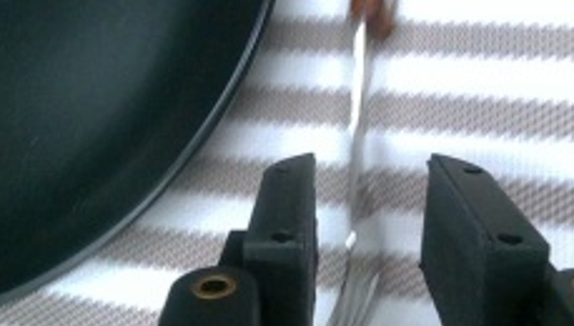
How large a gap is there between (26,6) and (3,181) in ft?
0.196

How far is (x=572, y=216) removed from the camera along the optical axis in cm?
13.5

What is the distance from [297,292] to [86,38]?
0.130 meters

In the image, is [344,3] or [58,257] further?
[344,3]

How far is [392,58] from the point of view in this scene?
0.158 m

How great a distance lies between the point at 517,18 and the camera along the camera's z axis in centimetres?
15.2

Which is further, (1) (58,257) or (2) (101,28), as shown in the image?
(2) (101,28)

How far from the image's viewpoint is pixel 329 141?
0.156 meters

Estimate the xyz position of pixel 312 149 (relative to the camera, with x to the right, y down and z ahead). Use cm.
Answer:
(0.7, -0.4, 15.7)

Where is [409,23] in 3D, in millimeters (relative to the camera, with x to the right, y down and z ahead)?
(36, -41, 160)

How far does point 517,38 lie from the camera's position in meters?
0.151

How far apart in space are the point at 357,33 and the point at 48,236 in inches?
4.08

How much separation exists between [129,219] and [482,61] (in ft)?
0.341

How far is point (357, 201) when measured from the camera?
0.150 meters

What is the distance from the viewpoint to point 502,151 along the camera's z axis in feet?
0.472

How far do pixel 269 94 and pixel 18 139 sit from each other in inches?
3.08

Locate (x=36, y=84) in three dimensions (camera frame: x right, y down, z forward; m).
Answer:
(-0.078, -0.025, 0.175)

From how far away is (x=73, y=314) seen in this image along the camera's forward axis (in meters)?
0.162

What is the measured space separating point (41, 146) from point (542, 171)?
0.144 meters

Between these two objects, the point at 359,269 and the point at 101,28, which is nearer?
the point at 359,269

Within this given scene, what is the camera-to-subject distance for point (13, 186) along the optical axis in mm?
166
